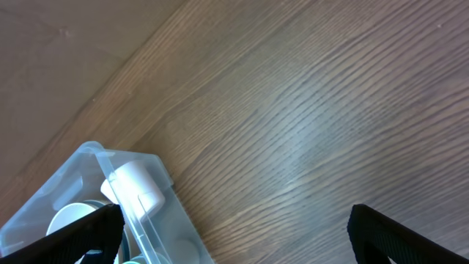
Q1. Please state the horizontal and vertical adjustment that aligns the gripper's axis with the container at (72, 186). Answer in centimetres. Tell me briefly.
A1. Shift 26.5 cm to the left and 17.3 cm down.

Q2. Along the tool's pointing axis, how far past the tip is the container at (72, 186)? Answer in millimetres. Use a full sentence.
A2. The approach depth from the fingertips to the container at (72, 186) is about 240 mm.

